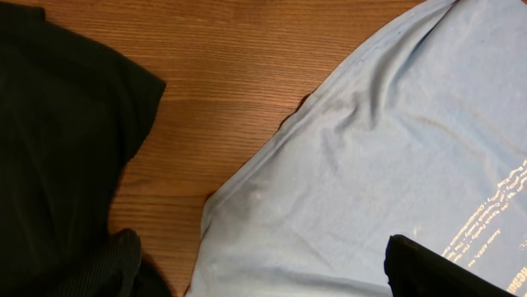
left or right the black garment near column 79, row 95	left
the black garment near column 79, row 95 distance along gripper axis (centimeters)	18.9
